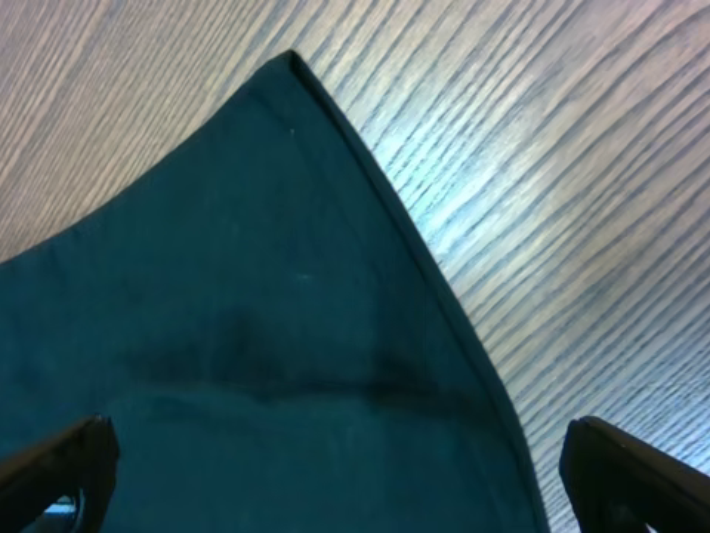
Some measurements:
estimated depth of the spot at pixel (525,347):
20.4 cm.
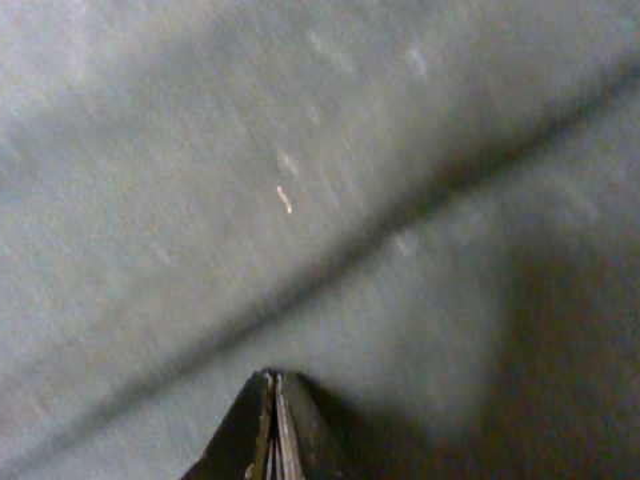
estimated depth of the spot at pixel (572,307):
8.8 cm.
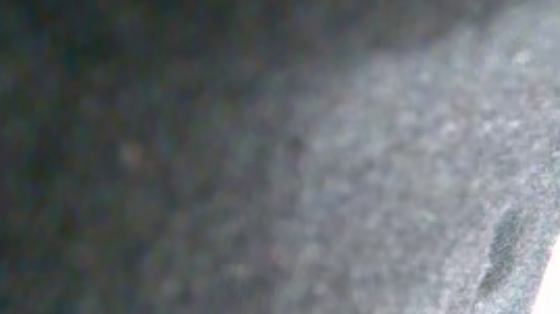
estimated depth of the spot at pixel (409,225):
6.3 cm.
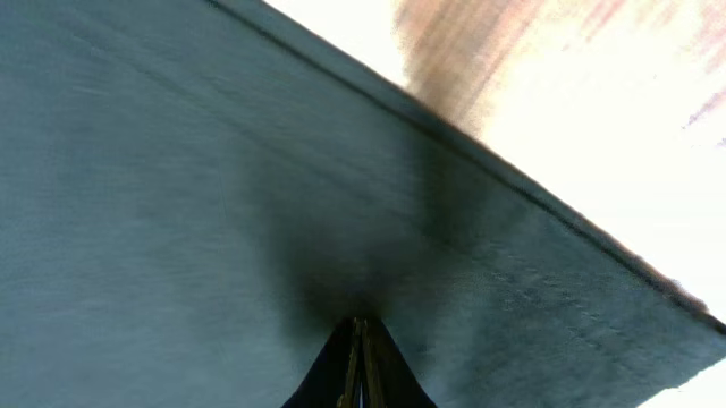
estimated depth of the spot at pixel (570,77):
6.8 cm.
